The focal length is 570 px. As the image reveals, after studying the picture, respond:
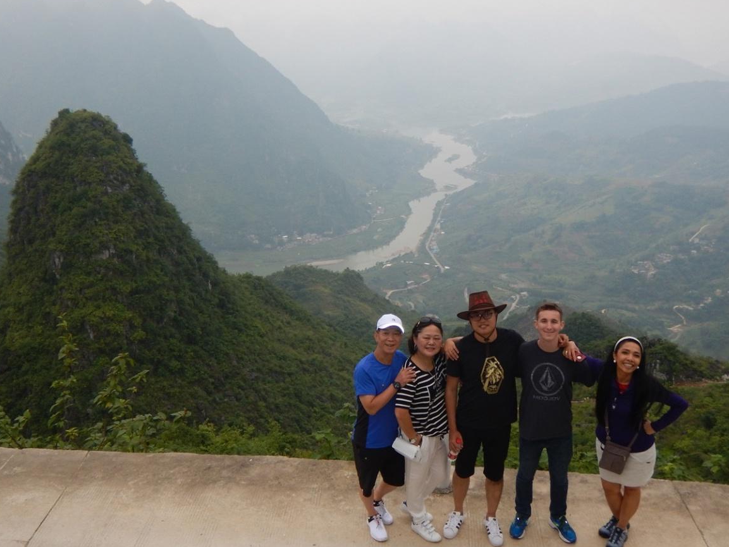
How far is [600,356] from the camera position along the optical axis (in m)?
25.6

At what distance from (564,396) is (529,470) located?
0.67 m

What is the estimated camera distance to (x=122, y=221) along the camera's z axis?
24960mm

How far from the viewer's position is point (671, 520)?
459cm

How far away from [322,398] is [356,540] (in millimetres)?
21758

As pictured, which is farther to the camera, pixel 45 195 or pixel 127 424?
pixel 45 195

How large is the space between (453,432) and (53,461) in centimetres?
396

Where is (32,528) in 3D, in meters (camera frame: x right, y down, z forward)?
(-2.68, 2.06, 4.65)

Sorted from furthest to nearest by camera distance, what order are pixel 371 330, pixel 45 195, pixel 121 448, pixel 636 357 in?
1. pixel 371 330
2. pixel 45 195
3. pixel 121 448
4. pixel 636 357

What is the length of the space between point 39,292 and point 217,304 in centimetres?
790

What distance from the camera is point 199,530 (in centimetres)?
458

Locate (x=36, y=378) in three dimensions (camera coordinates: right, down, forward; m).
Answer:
(-10.93, 3.51, 19.14)

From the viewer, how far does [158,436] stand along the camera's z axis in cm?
825

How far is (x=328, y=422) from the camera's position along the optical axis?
73.0ft

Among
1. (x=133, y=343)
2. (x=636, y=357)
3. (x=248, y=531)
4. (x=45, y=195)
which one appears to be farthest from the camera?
(x=45, y=195)

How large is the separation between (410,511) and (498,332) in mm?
1568

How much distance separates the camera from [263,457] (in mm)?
5586

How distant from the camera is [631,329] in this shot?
59.2 meters

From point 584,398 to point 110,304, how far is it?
1812cm

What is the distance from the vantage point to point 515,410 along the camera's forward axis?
4251mm

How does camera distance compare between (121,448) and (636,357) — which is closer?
(636,357)

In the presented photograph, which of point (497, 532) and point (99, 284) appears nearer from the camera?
point (497, 532)

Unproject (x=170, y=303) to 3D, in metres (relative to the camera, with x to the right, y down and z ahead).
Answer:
(-8.20, 1.30, 24.16)
